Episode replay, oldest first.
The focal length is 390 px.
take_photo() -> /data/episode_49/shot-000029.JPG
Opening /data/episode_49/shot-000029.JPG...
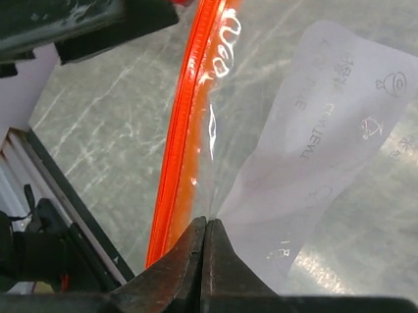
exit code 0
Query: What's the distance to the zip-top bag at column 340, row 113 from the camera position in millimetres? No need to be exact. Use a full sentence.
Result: The camera depth at the zip-top bag at column 340, row 113 is 318 mm.
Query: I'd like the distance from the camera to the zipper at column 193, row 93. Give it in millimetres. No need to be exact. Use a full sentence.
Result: Looking through the camera, the zipper at column 193, row 93 is about 142 mm away.
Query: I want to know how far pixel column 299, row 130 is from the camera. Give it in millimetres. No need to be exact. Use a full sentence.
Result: Along the camera's viewing axis, pixel column 299, row 130 is 339 mm out.
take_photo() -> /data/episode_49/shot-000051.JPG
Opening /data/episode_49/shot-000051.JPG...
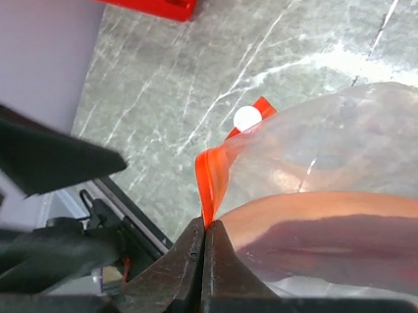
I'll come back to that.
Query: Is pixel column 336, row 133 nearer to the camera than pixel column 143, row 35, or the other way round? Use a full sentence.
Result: When pixel column 143, row 35 and pixel column 336, row 133 are compared by distance to the camera, the closer is pixel column 336, row 133.
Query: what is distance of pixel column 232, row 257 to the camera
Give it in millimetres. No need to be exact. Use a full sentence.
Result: By my estimate, pixel column 232, row 257 is 100 mm from the camera.
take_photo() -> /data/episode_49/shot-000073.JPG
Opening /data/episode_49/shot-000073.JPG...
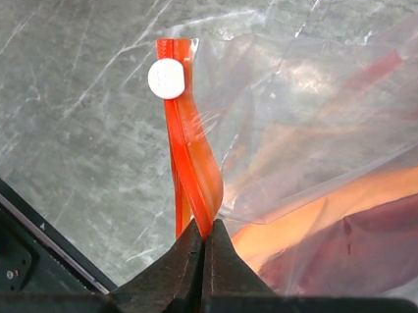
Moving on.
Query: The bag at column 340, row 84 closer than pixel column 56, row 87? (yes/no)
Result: yes
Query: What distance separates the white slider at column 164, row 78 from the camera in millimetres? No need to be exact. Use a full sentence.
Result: In camera coordinates, the white slider at column 164, row 78 has a depth of 146 mm.
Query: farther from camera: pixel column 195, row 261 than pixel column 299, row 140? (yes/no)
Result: no
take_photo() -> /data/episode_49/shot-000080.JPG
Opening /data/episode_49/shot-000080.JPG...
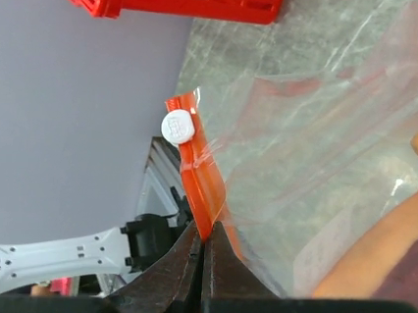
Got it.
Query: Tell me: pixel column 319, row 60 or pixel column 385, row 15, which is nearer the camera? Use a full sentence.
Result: Looking at pixel column 319, row 60 and pixel column 385, row 15, what sits nearer the lens is pixel column 385, row 15.
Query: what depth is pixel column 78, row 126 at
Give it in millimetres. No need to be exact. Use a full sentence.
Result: The photo places pixel column 78, row 126 at a depth of 769 mm.
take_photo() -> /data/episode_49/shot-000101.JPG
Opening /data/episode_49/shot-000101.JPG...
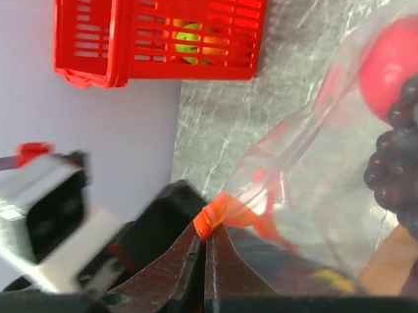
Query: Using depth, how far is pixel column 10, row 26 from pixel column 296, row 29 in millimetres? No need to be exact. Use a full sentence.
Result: The segment joining pixel column 10, row 26 and pixel column 296, row 29 has a length of 468 mm.
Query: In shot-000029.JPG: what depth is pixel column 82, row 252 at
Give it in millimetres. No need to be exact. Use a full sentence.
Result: Pixel column 82, row 252 sits 491 mm from the camera.
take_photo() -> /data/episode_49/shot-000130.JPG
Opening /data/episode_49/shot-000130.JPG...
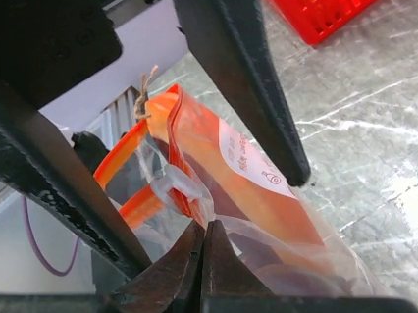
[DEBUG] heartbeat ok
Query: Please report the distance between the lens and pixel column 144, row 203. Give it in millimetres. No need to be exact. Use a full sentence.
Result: The camera is separated from pixel column 144, row 203 by 151 mm.
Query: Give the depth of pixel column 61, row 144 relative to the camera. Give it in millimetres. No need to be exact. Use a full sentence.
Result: The camera sees pixel column 61, row 144 at a depth of 119 mm.
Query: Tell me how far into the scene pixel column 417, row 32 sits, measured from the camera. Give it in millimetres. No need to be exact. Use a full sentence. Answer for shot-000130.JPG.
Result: The estimated depth of pixel column 417, row 32 from the camera is 453 mm.
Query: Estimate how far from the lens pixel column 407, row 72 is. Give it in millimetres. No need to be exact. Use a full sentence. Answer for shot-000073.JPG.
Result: Measured from the camera, pixel column 407, row 72 is 298 mm away.
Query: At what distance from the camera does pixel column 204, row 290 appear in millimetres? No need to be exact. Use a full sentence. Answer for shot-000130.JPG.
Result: Looking through the camera, pixel column 204, row 290 is about 80 mm away.
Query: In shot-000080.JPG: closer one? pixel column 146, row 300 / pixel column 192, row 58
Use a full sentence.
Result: Out of pixel column 146, row 300 and pixel column 192, row 58, closest to the camera is pixel column 146, row 300.
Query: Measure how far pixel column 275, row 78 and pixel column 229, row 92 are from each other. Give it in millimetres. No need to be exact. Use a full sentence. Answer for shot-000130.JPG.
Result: The straight-line distance between pixel column 275, row 78 and pixel column 229, row 92 is 26 mm.
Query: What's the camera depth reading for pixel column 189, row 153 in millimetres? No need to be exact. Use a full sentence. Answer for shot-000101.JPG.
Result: The z-distance from the camera to pixel column 189, row 153 is 779 mm.
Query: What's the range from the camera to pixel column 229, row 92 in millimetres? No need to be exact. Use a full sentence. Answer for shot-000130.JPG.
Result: The depth of pixel column 229, row 92 is 130 mm.
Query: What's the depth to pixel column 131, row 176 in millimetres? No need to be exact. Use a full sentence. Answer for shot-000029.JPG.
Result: The camera sees pixel column 131, row 176 at a depth of 468 mm.
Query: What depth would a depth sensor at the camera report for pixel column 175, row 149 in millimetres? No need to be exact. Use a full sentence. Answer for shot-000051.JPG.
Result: Along the camera's viewing axis, pixel column 175, row 149 is 561 mm out.
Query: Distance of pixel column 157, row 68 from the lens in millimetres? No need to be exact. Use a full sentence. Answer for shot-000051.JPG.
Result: From where the picture was taken, pixel column 157, row 68 is about 599 mm away.
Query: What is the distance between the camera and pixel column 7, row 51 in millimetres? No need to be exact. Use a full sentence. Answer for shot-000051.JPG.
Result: The distance between the lens and pixel column 7, row 51 is 670 mm.
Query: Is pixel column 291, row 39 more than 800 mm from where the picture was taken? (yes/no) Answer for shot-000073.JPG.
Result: no
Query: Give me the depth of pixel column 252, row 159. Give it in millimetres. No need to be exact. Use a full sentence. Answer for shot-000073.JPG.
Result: Measured from the camera, pixel column 252, row 159 is 347 mm away.
